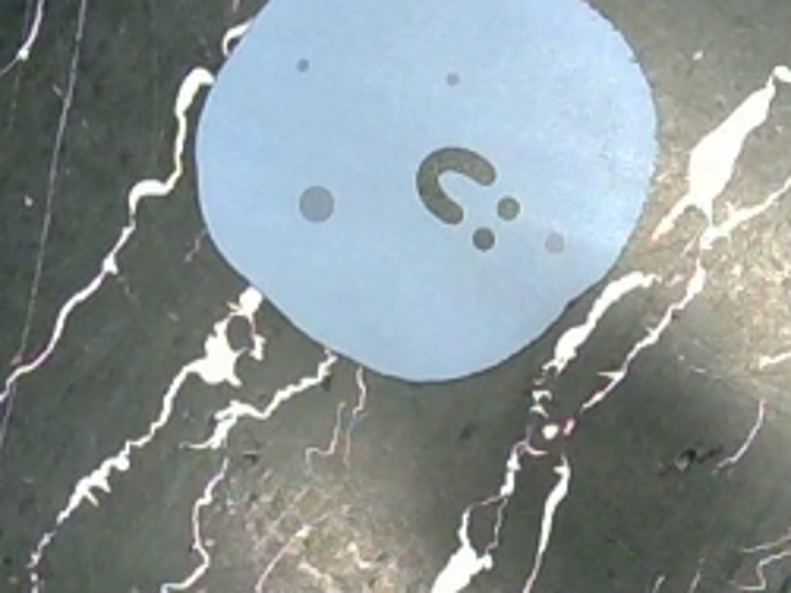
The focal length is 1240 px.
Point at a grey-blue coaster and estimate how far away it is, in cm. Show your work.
Location: (427, 127)
Opposite edges: (227, 60), (619, 256)
Apparent size = √((619 − 227)² + (256 − 60)²) = 438 px
Physical size ≈ 8.6 cm
Depth = focal length × physical size ÷ apparent size = 1240 × 8.6 ÷ 438 = 24.3 cm
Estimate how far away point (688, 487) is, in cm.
24.9
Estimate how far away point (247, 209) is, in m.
0.245
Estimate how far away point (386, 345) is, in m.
0.247
